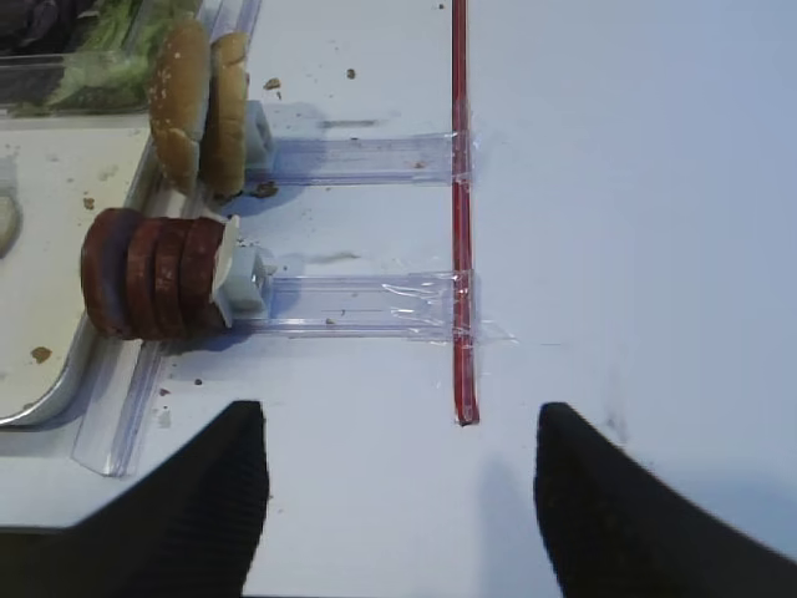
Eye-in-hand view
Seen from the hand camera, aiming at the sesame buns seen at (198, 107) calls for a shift up.
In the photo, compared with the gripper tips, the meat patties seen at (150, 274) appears higher.
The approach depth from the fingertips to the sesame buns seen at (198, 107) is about 0.213 m.
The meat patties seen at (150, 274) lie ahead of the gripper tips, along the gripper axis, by 0.168 m.
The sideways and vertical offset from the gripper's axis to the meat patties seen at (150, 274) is 0.116 m to the left and 0.028 m down.
